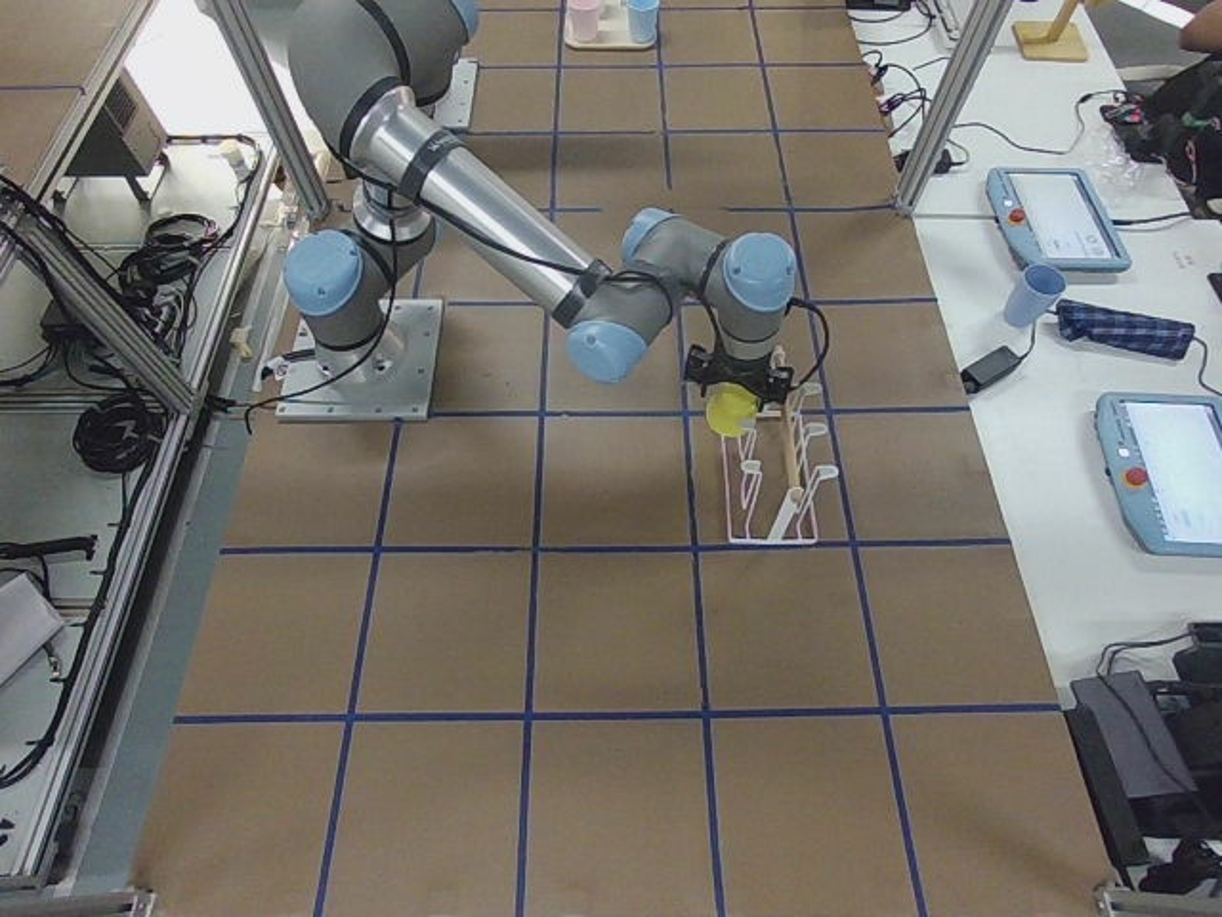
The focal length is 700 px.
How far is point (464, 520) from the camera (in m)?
1.088
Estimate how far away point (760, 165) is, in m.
1.488
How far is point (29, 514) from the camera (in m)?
1.803
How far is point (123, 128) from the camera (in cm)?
215.0
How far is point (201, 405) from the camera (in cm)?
201.4
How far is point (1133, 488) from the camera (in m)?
1.147
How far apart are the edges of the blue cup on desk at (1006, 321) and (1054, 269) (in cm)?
12.1
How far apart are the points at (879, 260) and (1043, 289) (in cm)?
29.9
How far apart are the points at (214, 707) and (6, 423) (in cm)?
156.8
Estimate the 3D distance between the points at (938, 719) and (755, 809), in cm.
27.5
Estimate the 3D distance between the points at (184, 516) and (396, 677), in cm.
134.5
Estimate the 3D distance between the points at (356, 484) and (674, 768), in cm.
63.9
